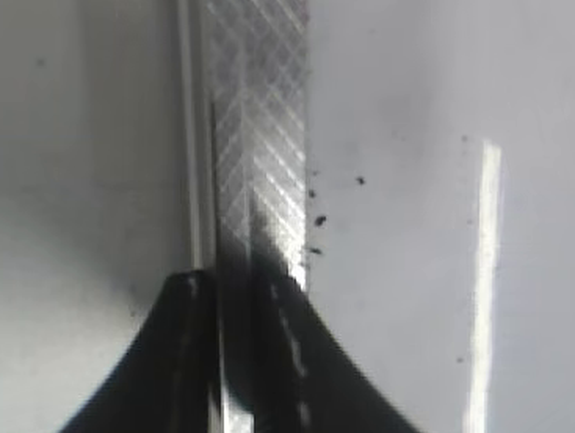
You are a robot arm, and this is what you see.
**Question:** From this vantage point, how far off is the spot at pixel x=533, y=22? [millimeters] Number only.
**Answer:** 130

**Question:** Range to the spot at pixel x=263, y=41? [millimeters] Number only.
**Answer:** 106

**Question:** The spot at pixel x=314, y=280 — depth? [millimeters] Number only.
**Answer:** 134

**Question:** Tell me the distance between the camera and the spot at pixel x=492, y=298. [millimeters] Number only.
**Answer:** 150

